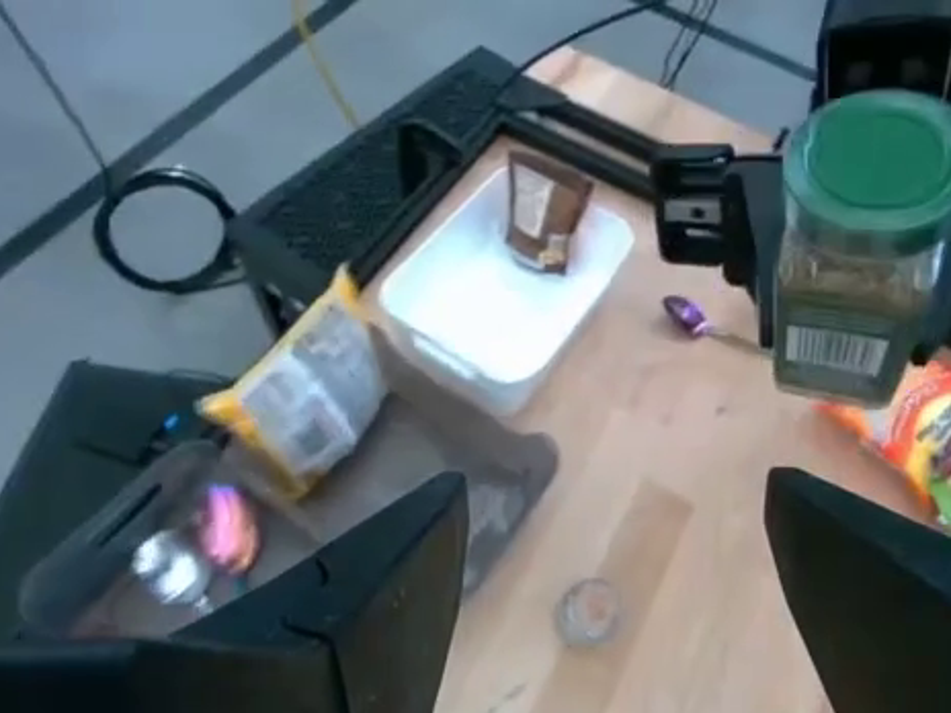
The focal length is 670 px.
Tell the distance of the fingers tips to the green lid. No need to be exact. Spell it out. -> twelve centimetres
